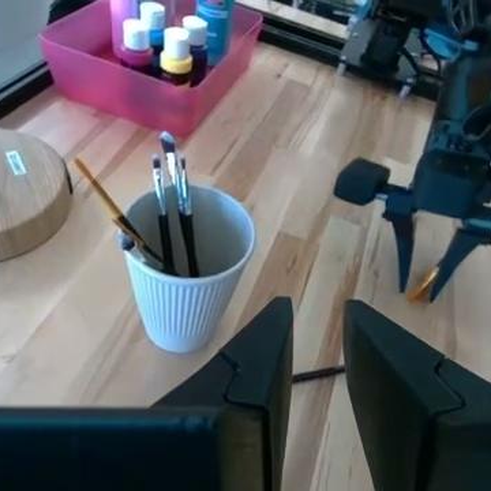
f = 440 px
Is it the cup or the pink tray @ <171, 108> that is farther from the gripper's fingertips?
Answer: The pink tray.
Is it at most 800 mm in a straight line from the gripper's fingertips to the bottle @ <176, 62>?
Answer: Yes.
